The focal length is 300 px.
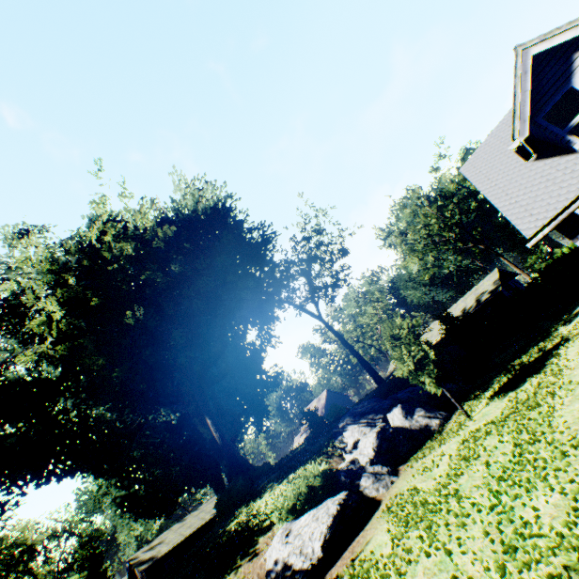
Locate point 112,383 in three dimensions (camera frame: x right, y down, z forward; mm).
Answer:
(-12129, 6458, 20467)

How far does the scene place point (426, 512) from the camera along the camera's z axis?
24.9 feet

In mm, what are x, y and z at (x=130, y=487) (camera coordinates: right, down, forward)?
(-19263, 23864, 36056)

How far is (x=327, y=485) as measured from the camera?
39.7 feet

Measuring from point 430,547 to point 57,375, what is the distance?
86.4 ft

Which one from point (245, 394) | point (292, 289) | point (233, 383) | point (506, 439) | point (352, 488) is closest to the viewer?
point (506, 439)

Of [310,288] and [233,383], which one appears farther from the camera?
[233,383]

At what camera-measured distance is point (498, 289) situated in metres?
34.4

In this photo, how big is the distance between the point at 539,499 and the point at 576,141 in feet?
26.5

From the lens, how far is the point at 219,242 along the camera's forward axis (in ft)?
92.7

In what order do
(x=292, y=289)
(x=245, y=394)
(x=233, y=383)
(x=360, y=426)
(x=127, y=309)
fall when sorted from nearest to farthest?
1. (x=360, y=426)
2. (x=127, y=309)
3. (x=233, y=383)
4. (x=292, y=289)
5. (x=245, y=394)

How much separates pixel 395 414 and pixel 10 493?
22840mm

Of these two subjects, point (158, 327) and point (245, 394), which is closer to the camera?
point (158, 327)

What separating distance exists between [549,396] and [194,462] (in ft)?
115

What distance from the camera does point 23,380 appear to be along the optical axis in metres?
22.6

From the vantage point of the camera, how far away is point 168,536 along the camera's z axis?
40496 millimetres

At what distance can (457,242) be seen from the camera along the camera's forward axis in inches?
2074

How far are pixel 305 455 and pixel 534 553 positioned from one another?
14.0 metres

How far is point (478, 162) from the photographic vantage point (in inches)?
485

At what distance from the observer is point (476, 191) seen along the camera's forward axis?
44992mm

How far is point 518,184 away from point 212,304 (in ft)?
88.6

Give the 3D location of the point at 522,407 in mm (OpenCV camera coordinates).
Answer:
(7163, 3645, 9269)

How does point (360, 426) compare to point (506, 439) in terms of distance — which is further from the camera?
point (360, 426)
